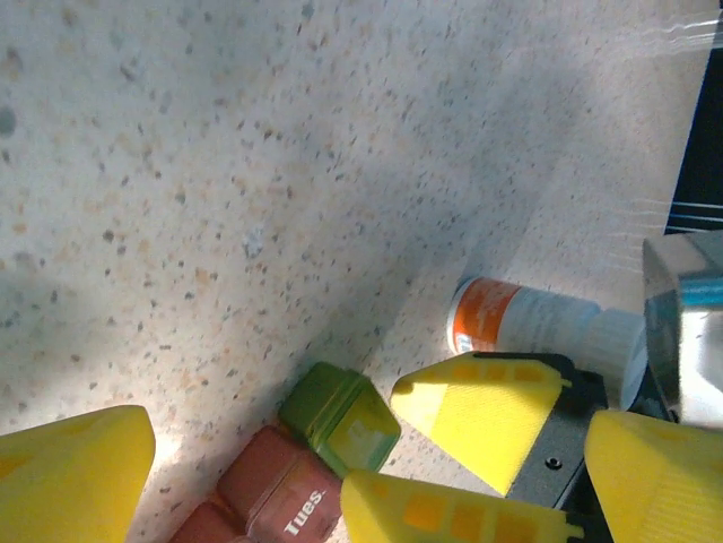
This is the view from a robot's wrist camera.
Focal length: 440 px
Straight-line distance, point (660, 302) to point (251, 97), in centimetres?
12.4 cm
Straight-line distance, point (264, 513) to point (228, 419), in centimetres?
3.0 cm
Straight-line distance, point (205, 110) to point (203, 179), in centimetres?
1.8 cm
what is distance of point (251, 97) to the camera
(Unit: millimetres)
123 mm
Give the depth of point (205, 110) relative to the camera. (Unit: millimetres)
115 mm
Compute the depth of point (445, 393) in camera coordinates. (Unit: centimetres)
17.1 cm
